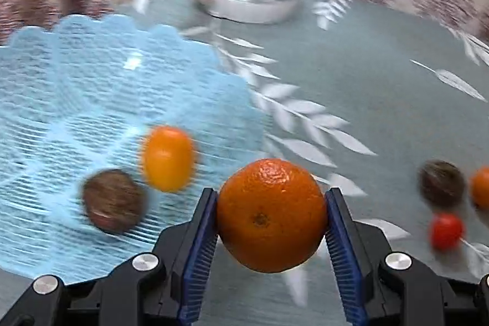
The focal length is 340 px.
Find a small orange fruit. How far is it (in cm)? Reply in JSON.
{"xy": [167, 158], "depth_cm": 19.9}
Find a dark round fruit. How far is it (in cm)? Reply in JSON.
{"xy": [114, 201], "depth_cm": 18.0}
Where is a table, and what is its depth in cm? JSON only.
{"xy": [383, 93], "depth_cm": 35.8}
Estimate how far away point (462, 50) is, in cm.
50.3
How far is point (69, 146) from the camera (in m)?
0.218
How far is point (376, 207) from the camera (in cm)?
24.3
